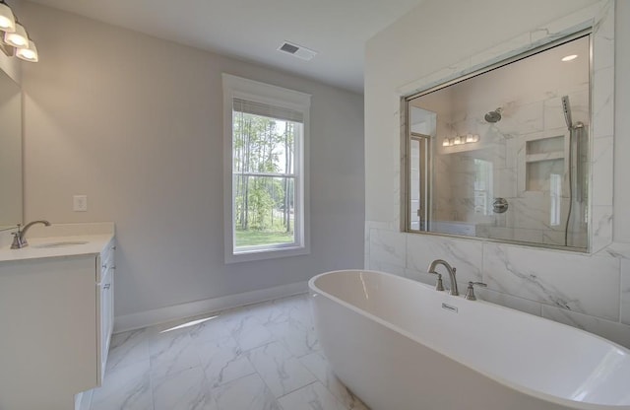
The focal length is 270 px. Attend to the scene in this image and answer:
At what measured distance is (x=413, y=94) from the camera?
223 cm

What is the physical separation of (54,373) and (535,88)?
10.9ft

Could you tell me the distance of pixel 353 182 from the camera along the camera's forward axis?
148 inches

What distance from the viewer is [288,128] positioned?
10.9 ft

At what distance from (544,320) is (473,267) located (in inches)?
21.2

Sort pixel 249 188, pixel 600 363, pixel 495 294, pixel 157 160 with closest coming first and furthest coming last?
pixel 600 363
pixel 495 294
pixel 157 160
pixel 249 188

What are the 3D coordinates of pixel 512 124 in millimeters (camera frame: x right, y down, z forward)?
(1514, -615, 2074)

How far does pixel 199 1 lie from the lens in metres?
2.07

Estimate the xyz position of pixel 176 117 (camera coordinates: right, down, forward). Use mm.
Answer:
(-1339, -843, 2617)

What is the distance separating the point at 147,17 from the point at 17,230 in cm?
191

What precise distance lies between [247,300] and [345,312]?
183 centimetres

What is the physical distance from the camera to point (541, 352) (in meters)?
1.26

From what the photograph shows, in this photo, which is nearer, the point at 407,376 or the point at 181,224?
the point at 407,376

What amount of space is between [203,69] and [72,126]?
1.24 meters

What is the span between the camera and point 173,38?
8.38ft

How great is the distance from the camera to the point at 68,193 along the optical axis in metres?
2.20

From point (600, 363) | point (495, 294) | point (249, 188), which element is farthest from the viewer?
point (249, 188)

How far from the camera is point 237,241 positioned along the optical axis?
3.01m

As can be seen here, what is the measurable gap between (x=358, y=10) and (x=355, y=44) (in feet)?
1.55

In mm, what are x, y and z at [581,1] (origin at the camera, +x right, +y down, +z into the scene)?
(1318, -1006, 1338)

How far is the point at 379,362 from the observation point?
130cm

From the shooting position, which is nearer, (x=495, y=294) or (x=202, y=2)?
(x=495, y=294)
